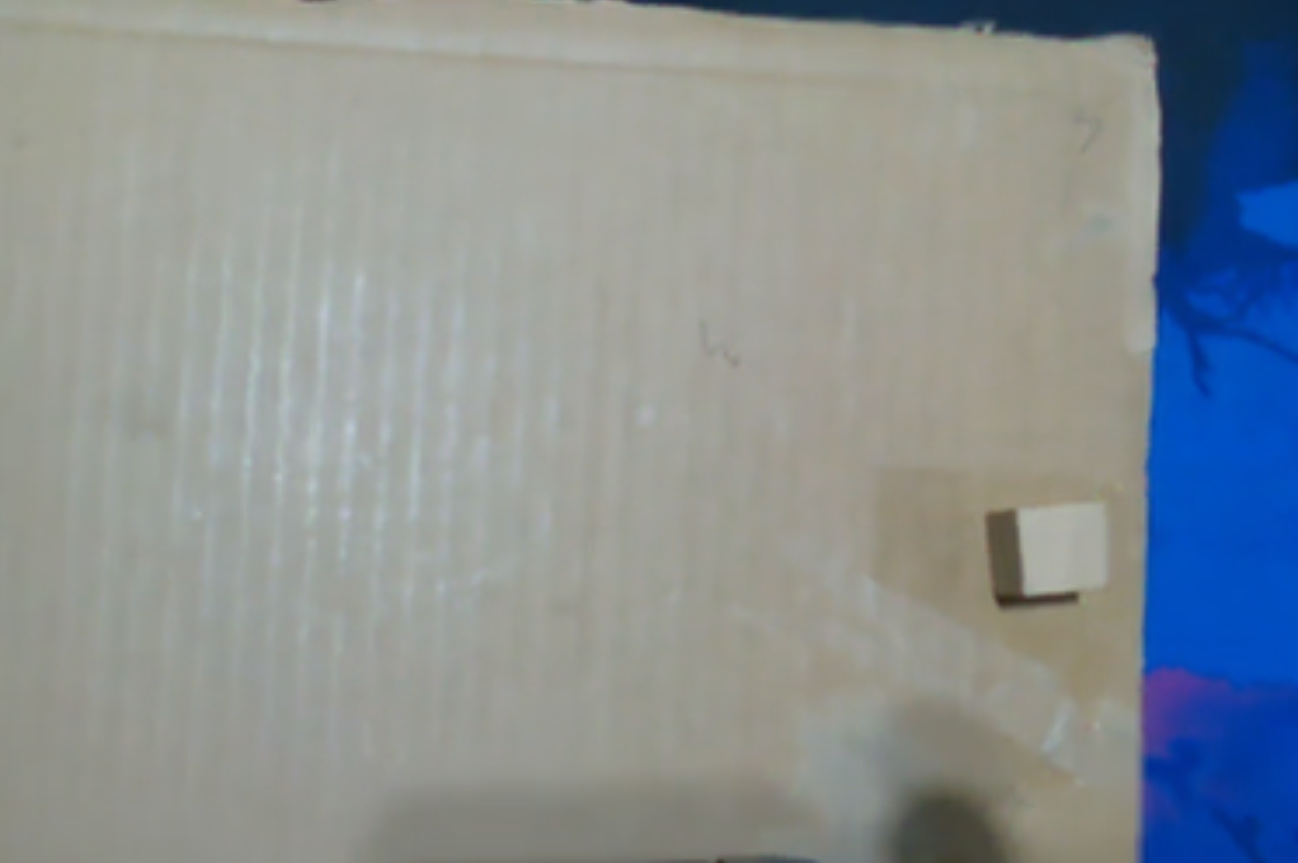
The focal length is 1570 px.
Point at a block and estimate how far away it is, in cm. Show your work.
Pixel: (1045, 541)
Edges: (1045, 506), (1054, 596)
Size in the image = sqrt((1054 - 1045)**2 + (596 - 506)**2) = 90 px
True size ~ 2.0 cm
Distance from the camera = focal length * true size / size in the image = 1570 * 2.0 / 90 = 34.9 cm
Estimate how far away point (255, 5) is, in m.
0.374
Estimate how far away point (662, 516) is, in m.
0.371
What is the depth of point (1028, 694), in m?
0.371
